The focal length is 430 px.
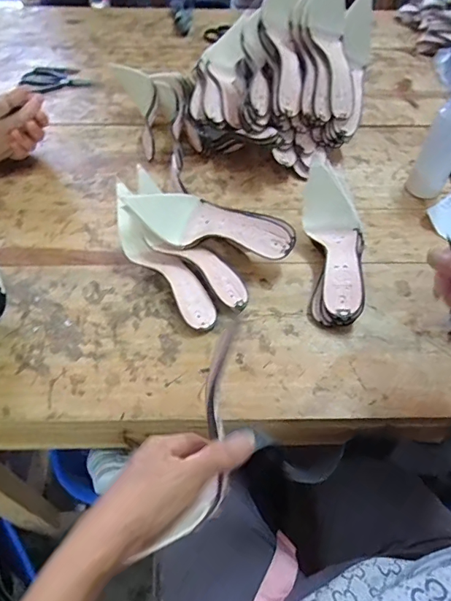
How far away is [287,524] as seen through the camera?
63.3 cm

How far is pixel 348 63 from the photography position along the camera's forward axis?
0.742 metres

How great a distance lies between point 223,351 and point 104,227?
0.377m

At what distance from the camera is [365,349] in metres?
0.542

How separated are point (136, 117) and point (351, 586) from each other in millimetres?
819

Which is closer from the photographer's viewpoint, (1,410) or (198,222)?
(1,410)

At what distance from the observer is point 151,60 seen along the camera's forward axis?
39.66 inches

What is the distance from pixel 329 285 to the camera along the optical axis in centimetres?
55.4

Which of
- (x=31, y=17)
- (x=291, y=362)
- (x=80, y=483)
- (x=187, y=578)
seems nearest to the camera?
(x=187, y=578)

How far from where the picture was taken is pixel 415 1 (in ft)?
3.680

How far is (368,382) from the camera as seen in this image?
51.2cm

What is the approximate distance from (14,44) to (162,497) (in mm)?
1150

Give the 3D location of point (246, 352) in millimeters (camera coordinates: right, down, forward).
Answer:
(26, 65, 536)

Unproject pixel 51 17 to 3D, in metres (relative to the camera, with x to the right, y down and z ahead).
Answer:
(-0.451, -0.732, 1.121)

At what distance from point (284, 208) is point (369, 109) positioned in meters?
0.366

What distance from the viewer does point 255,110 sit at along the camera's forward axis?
0.675m

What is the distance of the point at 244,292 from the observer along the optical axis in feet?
1.919

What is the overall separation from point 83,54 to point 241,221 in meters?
0.719

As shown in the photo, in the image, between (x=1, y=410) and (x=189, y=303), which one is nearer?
(x=1, y=410)

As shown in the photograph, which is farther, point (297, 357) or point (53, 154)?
point (53, 154)

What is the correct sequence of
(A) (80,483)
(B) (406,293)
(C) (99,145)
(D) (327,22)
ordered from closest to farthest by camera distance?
(B) (406,293)
(D) (327,22)
(C) (99,145)
(A) (80,483)

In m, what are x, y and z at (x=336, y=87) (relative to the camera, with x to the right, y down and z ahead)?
(0.186, -0.358, 0.729)

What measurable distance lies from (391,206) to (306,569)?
0.565 metres
